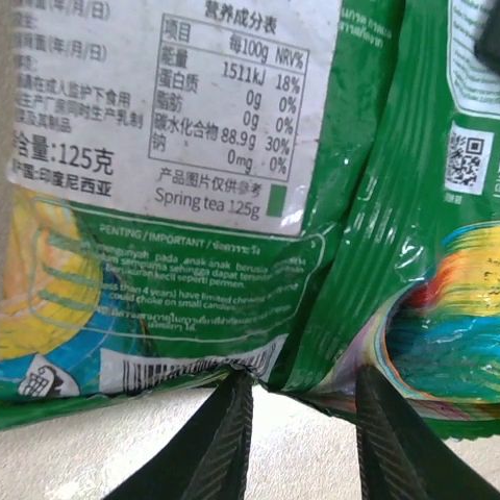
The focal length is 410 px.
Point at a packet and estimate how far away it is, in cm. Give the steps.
Location: (185, 166)
Endpoints: (15, 198), (341, 234)
Span in pixels = √((341 − 15)² + (234 − 198)²) = 328 px
Real span ≈ 5.5 cm
Distance from the camera = focal length × real span ÷ span in pixels = 410 × 5.5 ÷ 328 = 6.9 cm
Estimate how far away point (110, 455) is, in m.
0.10
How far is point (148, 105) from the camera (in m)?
0.06
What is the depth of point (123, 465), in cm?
9.7
